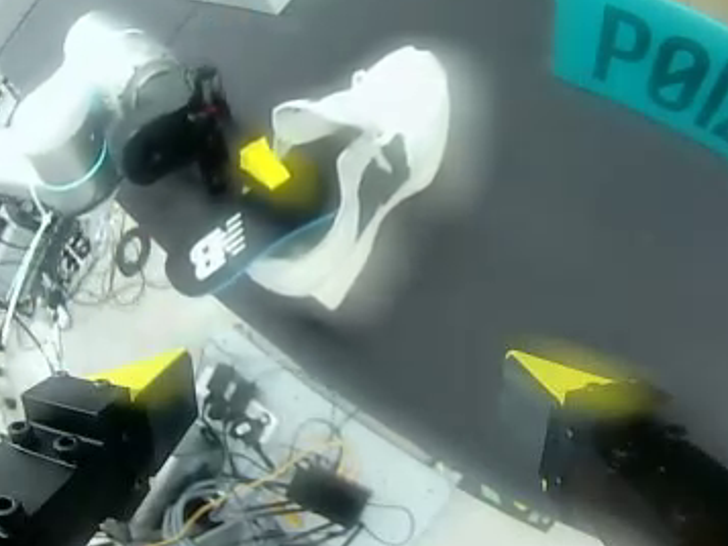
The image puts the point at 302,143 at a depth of 340 millimetres.
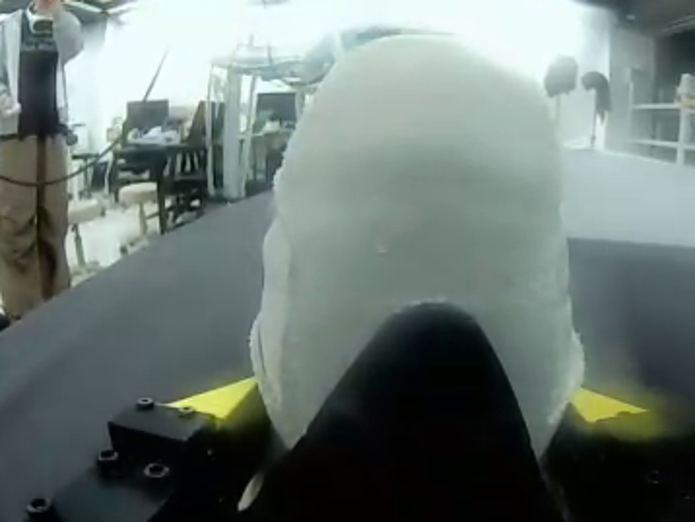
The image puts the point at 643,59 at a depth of 3688 millimetres.
